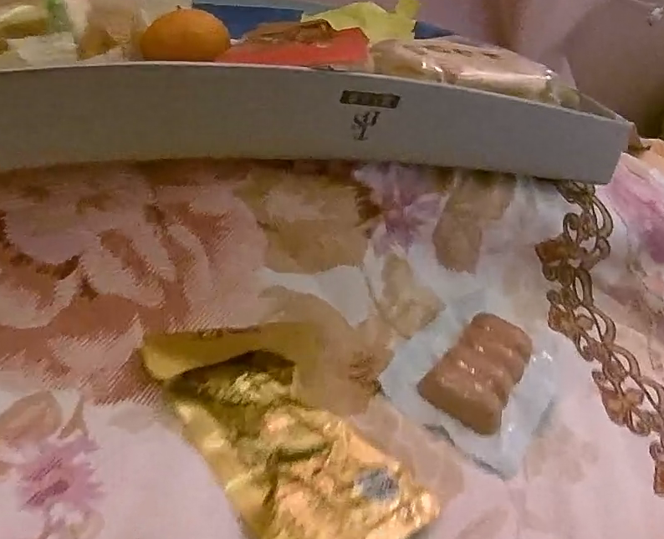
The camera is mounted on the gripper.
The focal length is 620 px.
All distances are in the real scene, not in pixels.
Between point 477,200 and point 238,500, the distance is 176 millimetres.
A straight line from point 2,134 to point 218,340 would be 103 millimetres long.
The camera depth at point 218,340 is 217 millimetres.
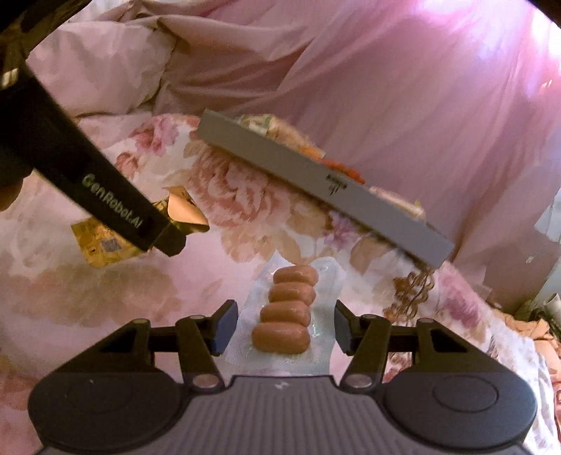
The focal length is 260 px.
Between point 67,332 and point 332,267, the distance is 175 millimetres.
A straight line from point 310,49 to point 387,177 would be 318 millimetres long.
The camera depth at point 428,230 is 264 millimetres.
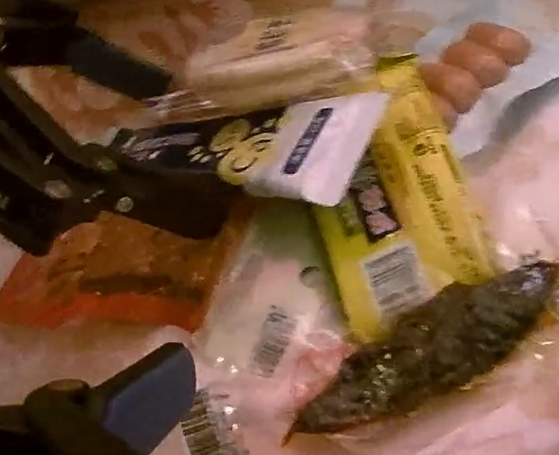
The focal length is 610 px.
Between point 132,317 and point 190,421, the distance is 50 millimetres.
A straight line from point 196,220 to point 253,22 would be 100 millimetres long.
The camera depth at point 190,421 is 181 millimetres.
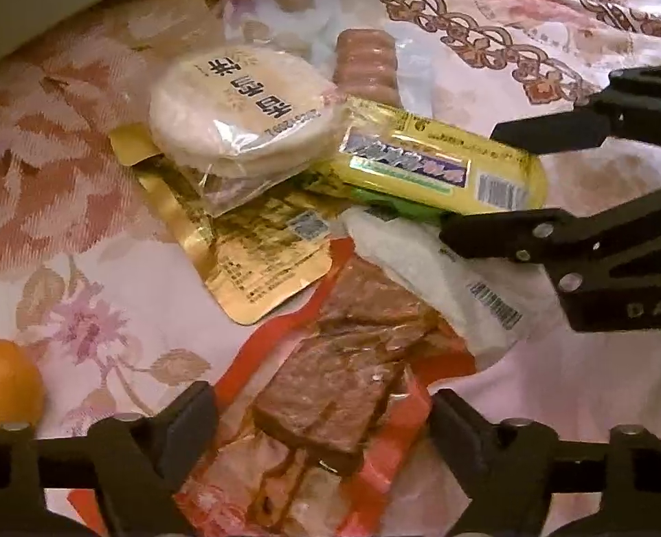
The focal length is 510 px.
Between point 211,144 and point 222,499, the distance is 116 millimetres.
A straight line from point 159,27 to point 219,430 would be 173 millimetres long.
The camera depth at point 130,34 is 197 millimetres.
